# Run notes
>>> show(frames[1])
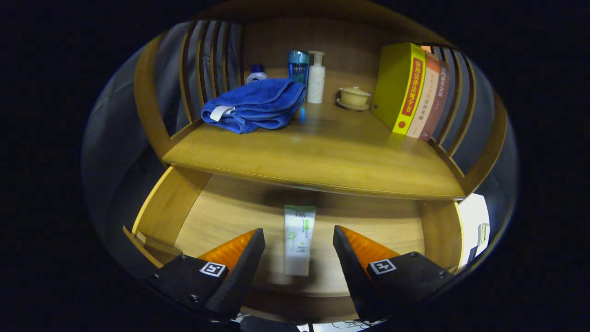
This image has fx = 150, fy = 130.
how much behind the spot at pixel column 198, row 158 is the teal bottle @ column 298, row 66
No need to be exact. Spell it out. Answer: Fourteen centimetres
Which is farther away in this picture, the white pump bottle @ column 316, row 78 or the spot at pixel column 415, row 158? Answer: The white pump bottle @ column 316, row 78
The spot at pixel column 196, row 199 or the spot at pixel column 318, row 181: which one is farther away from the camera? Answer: The spot at pixel column 196, row 199
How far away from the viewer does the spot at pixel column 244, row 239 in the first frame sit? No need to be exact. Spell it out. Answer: Twelve centimetres
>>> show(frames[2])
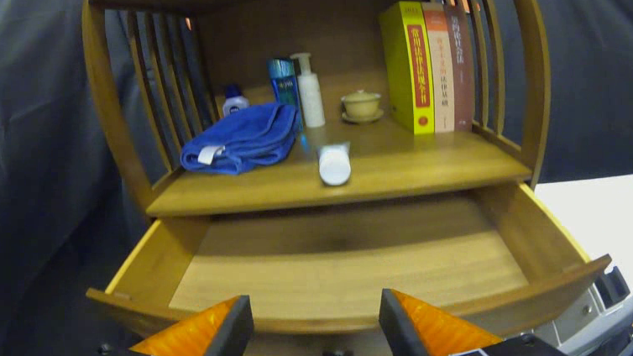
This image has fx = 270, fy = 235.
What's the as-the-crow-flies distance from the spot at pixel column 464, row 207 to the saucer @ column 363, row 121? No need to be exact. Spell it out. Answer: Thirty centimetres
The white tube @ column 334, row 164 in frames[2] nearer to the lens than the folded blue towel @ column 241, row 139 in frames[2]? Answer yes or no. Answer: Yes
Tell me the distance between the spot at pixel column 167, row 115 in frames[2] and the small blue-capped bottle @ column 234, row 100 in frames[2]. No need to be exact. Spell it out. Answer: Twenty centimetres
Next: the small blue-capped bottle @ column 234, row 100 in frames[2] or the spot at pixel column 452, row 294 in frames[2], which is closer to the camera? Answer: The spot at pixel column 452, row 294 in frames[2]
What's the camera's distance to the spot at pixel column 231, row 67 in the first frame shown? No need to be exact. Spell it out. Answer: Thirty-two centimetres
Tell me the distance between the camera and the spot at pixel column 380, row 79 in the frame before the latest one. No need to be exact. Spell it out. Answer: Thirty-two centimetres
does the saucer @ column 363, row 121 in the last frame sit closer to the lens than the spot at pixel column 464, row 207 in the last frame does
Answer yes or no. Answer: No
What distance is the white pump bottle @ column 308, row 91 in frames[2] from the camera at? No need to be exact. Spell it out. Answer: Sixty centimetres
